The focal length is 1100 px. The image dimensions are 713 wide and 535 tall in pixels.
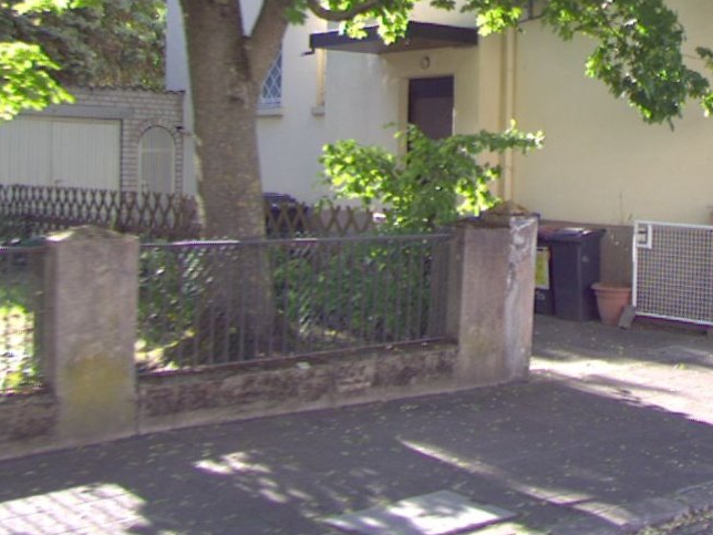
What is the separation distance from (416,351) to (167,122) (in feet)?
38.3

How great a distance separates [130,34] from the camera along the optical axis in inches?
947

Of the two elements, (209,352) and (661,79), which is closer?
(209,352)

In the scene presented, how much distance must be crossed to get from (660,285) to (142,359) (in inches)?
239

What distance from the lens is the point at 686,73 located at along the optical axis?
30.2 feet

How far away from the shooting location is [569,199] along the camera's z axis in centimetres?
1196

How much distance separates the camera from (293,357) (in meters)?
6.84

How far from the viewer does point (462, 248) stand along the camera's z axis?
25.1ft

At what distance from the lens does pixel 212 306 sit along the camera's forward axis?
685 cm

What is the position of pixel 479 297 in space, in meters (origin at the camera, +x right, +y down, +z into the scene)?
(0.88, 0.20, 7.74)

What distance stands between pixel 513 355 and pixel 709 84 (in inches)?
161

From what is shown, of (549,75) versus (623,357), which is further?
(549,75)

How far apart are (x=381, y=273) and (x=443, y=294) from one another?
0.53 metres

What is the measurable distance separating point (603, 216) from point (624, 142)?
81cm

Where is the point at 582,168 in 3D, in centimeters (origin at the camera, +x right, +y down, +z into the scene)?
(248, -103, 1177)

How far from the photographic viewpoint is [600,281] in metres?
11.1

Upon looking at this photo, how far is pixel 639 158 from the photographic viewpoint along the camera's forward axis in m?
11.2

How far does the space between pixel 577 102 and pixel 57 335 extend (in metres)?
7.39

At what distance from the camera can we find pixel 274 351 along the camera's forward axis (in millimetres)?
6798

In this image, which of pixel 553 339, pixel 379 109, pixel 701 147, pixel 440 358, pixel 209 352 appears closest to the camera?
pixel 209 352

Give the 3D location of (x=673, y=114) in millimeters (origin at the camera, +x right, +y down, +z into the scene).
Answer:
(3212, -1483, 10796)

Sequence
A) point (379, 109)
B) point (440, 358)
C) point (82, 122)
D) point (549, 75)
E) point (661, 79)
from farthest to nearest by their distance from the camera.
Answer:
point (82, 122), point (379, 109), point (549, 75), point (661, 79), point (440, 358)

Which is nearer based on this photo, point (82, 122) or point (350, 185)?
point (350, 185)
